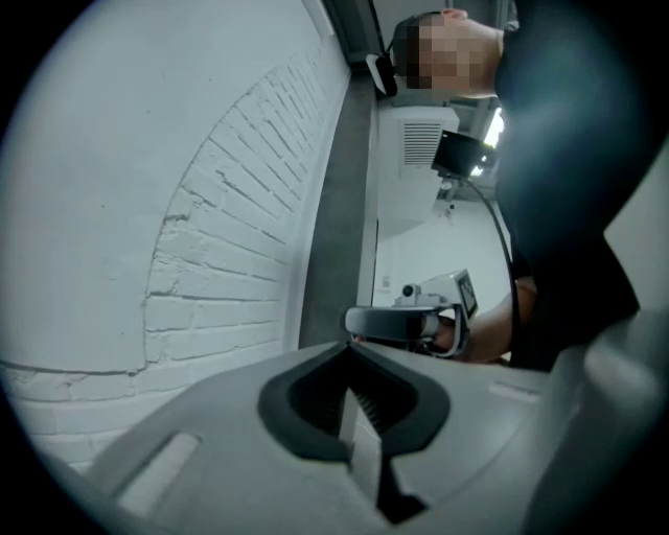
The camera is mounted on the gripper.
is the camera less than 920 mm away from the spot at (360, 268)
Yes.
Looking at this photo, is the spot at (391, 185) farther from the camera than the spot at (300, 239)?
Yes.
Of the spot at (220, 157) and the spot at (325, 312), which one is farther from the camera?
The spot at (325, 312).
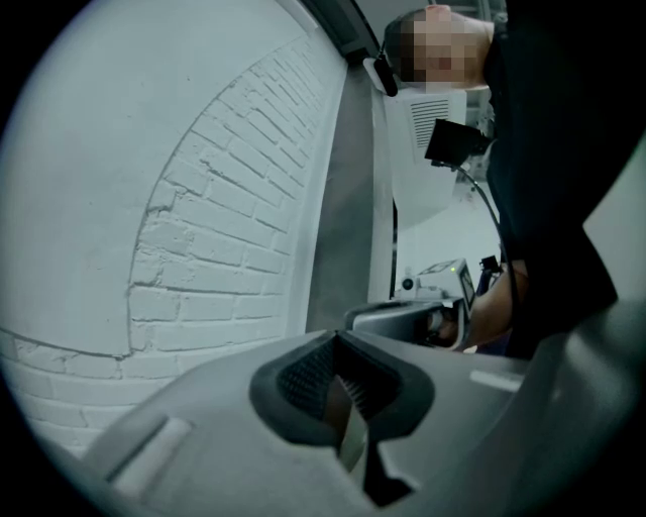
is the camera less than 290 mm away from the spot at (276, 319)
No.
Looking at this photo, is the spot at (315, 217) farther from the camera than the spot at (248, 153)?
Yes.
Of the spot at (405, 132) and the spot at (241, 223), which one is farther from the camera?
The spot at (405, 132).
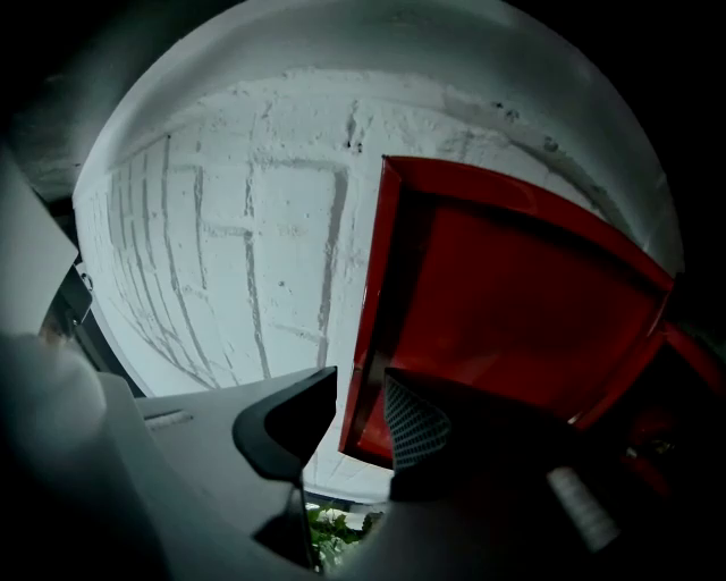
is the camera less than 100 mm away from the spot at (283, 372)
No.
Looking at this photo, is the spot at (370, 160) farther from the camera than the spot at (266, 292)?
No.
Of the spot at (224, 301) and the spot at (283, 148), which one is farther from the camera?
The spot at (224, 301).
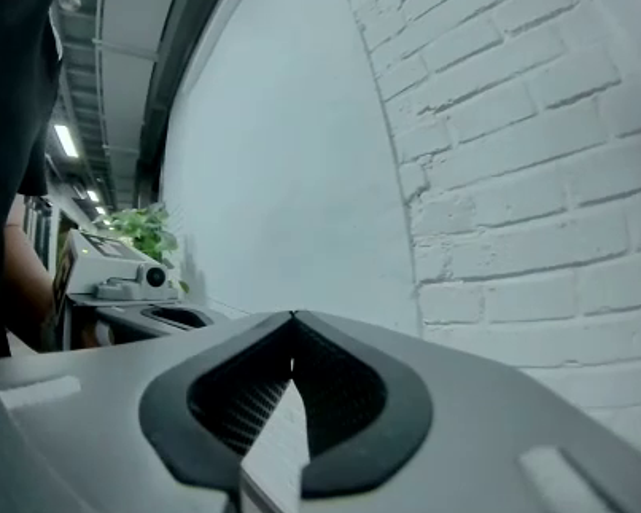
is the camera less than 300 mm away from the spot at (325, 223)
No.
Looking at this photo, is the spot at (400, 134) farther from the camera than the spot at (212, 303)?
No.
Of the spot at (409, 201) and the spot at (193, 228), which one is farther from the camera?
The spot at (193, 228).
